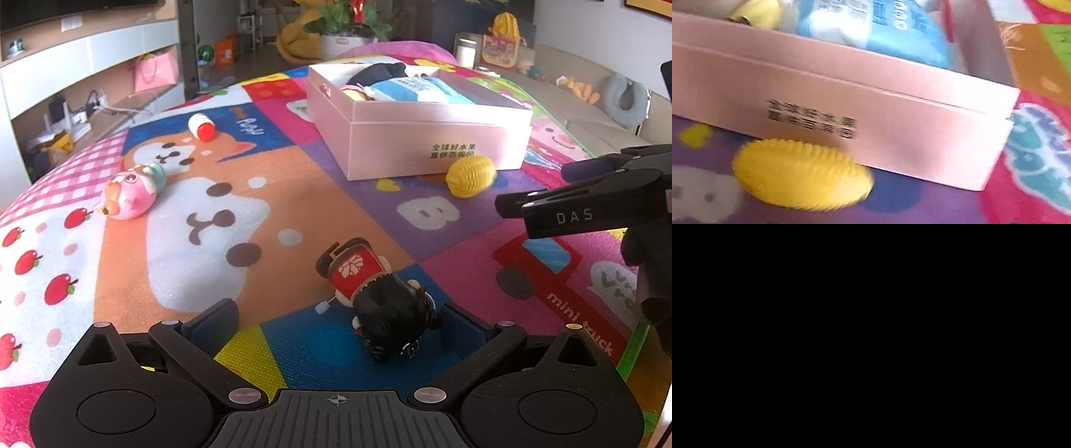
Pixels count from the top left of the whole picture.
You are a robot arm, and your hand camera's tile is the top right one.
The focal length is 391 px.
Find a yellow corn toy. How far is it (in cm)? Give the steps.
Position in the image: (801, 174)
Endpoints: (731, 164), (872, 187)
Size in pixels = √((872 - 731)² + (187 - 164)²) = 143 px
True size ≈ 7.0 cm
Distance from the camera = focal length · true size / size in pixels = 391 · 7.0 / 143 = 19.1 cm
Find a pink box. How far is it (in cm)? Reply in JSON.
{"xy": [833, 101], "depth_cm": 19.5}
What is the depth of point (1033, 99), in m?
0.34
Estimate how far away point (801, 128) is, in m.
0.21
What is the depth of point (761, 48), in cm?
18.3
